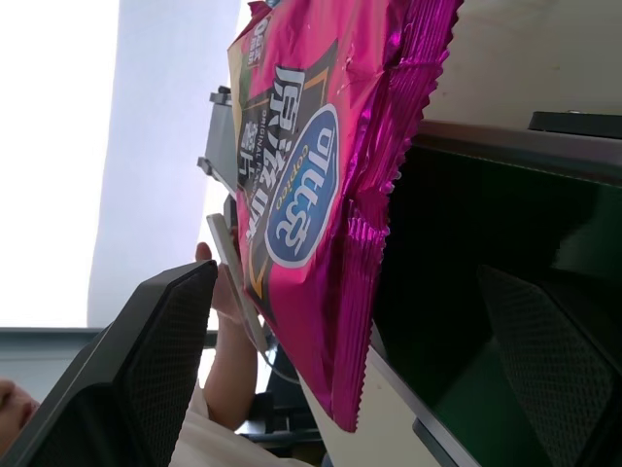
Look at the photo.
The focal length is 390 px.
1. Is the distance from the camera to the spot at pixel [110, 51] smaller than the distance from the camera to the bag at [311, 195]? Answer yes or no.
No
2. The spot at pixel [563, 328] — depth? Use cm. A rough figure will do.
7 cm
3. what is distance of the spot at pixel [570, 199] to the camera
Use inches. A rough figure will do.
4 in
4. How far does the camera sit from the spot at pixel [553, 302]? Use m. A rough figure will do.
0.07 m
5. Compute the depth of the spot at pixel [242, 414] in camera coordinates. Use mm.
775 mm
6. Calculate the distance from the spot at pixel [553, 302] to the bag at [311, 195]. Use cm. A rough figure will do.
6 cm
